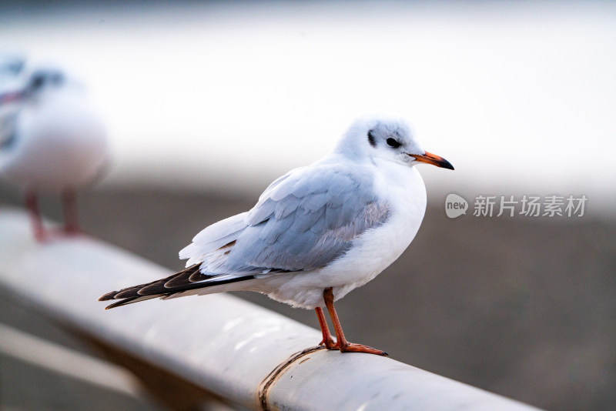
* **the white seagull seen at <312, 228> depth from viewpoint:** 40 inches.
